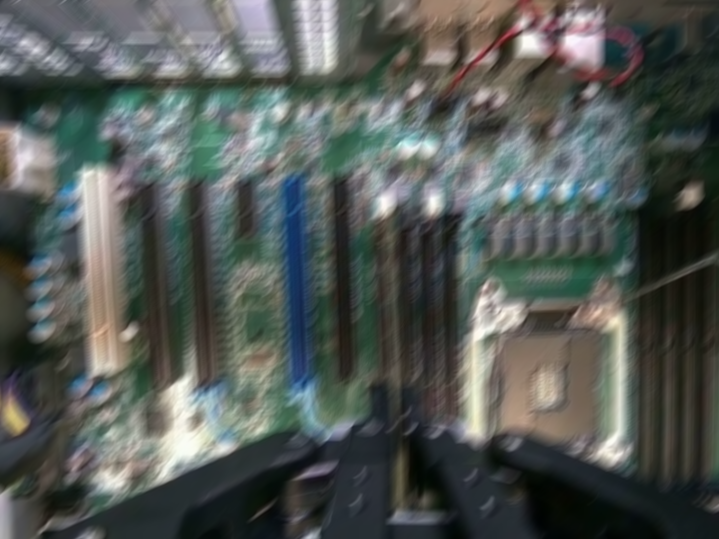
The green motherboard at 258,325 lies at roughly 202 millimetres from the camera.
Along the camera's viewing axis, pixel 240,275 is 201 millimetres out.
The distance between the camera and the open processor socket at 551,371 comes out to 210 millimetres.
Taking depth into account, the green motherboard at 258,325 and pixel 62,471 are 106 millimetres apart.
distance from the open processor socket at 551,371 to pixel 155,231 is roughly 191 millimetres
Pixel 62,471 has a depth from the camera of 192 millimetres.
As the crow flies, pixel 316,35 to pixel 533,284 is 142 millimetres.
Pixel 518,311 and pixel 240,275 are 129 millimetres apart.
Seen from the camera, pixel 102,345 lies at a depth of 185 millimetres.
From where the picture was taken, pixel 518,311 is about 206 millimetres away.
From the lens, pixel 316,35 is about 153 millimetres away.
